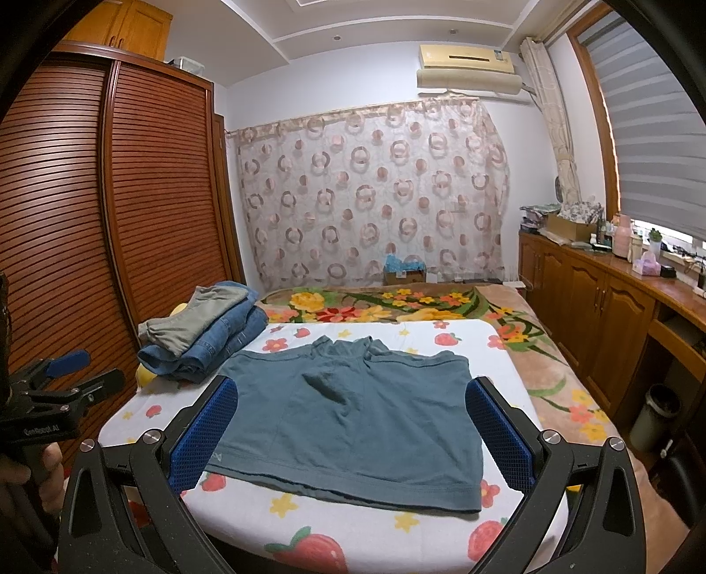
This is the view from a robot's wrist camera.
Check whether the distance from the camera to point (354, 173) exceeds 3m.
No.
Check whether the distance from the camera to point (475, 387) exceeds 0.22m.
No.
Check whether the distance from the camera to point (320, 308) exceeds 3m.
No.
